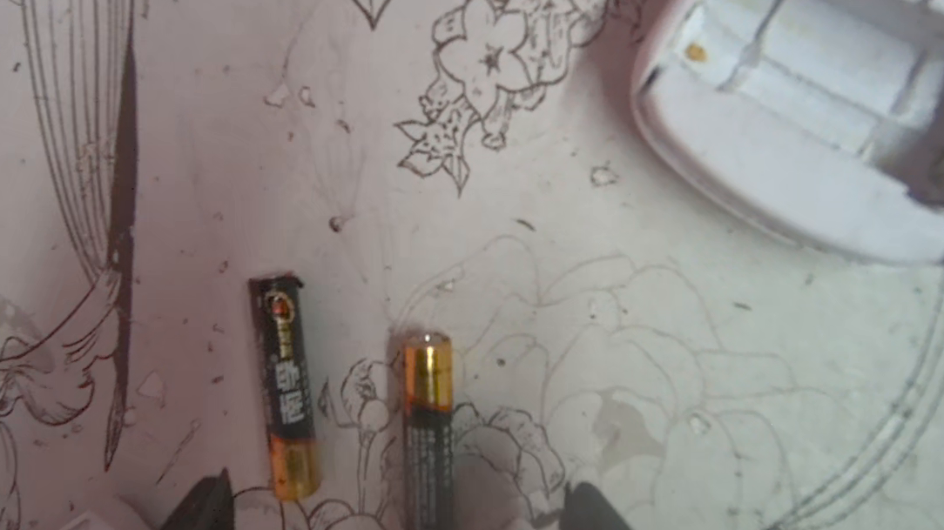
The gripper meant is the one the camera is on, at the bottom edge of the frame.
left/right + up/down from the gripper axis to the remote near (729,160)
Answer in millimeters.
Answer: It's 55 mm to the right and 49 mm up.
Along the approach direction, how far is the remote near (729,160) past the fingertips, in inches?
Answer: It's 0.9 in.
